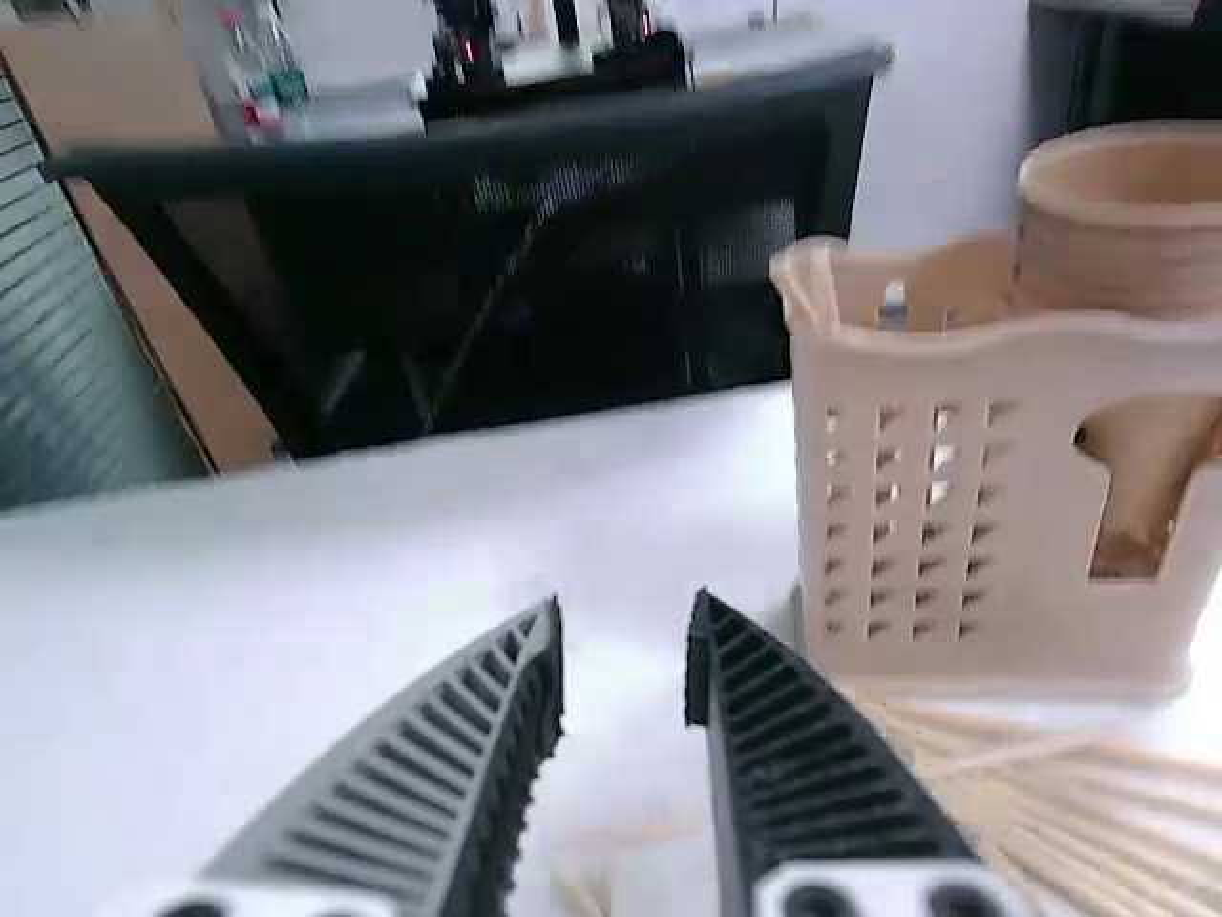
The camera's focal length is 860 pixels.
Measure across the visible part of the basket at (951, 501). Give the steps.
Real span ≈ 15.7 cm
Edges: (996, 237), (996, 690)
Span in pixels = 690 − 237 = 453 px
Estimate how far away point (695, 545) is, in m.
0.400
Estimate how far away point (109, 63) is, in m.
0.990
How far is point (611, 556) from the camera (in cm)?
40.3
